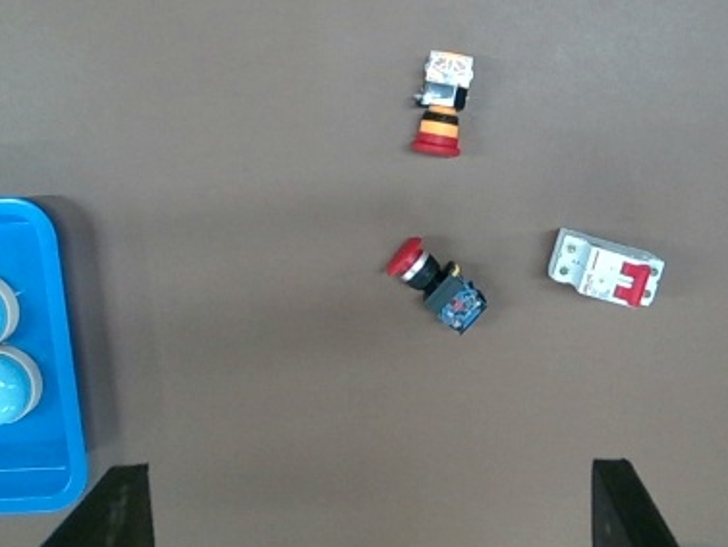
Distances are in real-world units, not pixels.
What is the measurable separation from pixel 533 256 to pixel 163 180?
1.004ft

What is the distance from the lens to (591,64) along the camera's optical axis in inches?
21.83

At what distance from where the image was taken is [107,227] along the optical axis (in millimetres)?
631

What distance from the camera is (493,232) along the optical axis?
1.946ft

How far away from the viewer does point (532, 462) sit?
63.1cm

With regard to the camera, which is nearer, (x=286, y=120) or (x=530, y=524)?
(x=286, y=120)

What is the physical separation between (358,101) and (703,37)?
0.272 m

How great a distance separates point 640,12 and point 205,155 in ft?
1.180

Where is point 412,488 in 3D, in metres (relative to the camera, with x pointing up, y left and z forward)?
(-0.180, -0.042, 0.649)

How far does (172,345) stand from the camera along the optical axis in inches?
25.46

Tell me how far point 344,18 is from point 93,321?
0.328 metres

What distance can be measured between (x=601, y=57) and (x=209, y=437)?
450mm

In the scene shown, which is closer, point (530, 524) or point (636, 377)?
point (636, 377)

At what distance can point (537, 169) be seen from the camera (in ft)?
1.895

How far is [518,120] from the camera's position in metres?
0.571

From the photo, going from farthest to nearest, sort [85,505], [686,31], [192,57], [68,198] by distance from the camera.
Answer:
[68,198]
[192,57]
[686,31]
[85,505]

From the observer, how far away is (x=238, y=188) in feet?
2.001

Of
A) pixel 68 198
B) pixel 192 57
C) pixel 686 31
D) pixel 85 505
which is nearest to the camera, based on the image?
pixel 85 505

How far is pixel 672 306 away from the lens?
1.928 ft

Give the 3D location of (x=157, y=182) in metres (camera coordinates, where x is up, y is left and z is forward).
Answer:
(0.075, 0.167, 0.617)

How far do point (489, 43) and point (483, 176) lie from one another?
0.341ft

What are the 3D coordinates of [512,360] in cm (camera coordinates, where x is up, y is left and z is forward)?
(-7.0, -12.2, 61.4)
